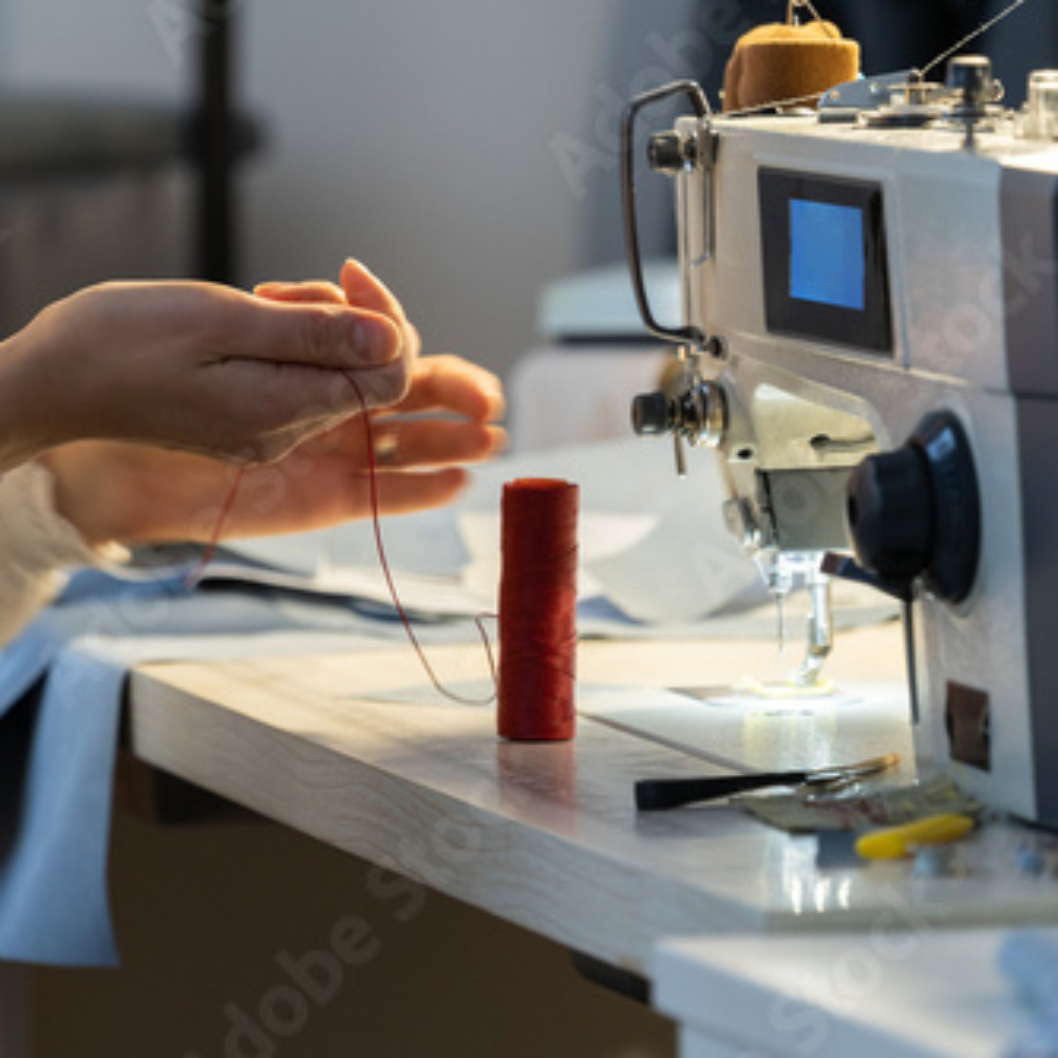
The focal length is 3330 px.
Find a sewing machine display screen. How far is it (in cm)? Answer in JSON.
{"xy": [825, 258], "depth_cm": 142.7}
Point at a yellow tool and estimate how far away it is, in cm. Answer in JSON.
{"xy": [913, 834], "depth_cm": 128.6}
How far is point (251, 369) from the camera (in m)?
1.42
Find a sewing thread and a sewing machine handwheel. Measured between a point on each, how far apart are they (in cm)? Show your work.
Sewing thread: at (536, 609), depth ≈ 151.2 cm
Sewing machine handwheel: at (920, 511), depth ≈ 134.1 cm
Offset across the image ≈ 14.7 cm
Depth offset = 151.2 - 134.1 = 17.1 cm
Total distance = √(offset across the image² + depth offset²) = √(14.7² + 17.1²) = 22.5 cm
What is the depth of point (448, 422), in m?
1.68
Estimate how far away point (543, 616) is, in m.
1.51
